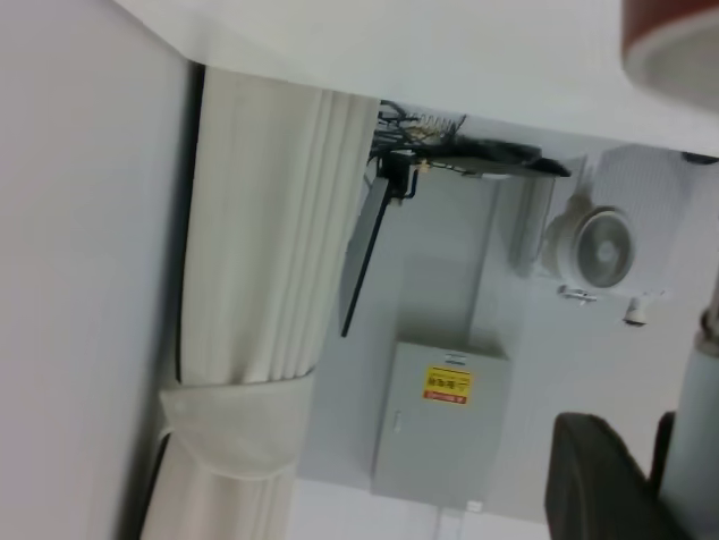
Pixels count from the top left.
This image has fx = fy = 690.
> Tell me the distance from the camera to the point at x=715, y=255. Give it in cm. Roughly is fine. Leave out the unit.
234
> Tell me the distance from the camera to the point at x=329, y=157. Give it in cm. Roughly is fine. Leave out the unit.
66
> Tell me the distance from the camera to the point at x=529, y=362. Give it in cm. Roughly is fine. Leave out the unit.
234
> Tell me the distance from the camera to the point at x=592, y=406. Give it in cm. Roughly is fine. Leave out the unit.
237
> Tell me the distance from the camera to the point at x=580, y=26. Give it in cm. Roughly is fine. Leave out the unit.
36
